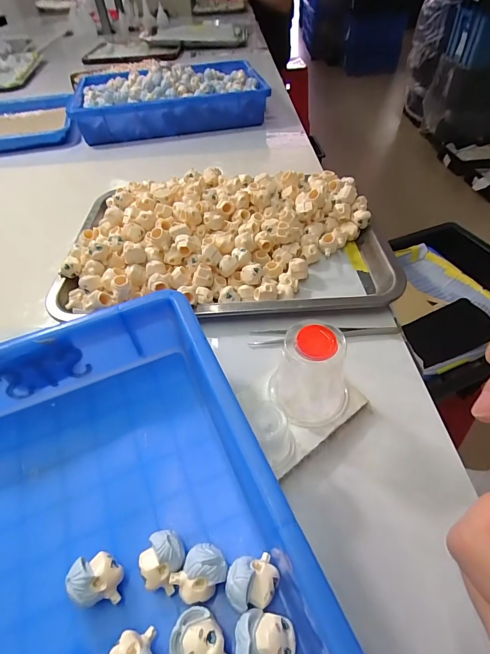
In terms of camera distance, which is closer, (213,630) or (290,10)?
(213,630)

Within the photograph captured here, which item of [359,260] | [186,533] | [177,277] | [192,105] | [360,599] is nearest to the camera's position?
[360,599]

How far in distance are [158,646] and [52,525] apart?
0.315 ft

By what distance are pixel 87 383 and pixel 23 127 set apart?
765mm

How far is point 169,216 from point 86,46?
53.20 inches

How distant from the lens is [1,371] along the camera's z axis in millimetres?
248

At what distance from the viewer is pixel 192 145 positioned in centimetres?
62.7

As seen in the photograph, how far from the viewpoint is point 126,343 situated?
280mm

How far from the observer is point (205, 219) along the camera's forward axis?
1.216 feet

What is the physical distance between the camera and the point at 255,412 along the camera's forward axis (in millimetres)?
260

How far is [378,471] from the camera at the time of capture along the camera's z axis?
0.235 m

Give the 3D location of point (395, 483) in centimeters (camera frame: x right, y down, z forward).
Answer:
(10.0, 10.3, 22.9)

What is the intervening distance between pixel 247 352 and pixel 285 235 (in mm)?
138

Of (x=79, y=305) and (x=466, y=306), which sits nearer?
(x=79, y=305)

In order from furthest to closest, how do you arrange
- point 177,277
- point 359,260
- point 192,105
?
1. point 192,105
2. point 359,260
3. point 177,277

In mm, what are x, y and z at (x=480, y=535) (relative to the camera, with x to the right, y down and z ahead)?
(78, 69, 115)

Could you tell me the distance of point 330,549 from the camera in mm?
203

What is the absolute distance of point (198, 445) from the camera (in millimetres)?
249

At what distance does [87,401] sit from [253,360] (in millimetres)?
140

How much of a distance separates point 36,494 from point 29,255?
60.7 centimetres

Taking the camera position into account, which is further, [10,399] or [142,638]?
[10,399]

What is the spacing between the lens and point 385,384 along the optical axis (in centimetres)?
27.8

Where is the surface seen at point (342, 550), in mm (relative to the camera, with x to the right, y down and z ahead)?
(58, 131, 203)
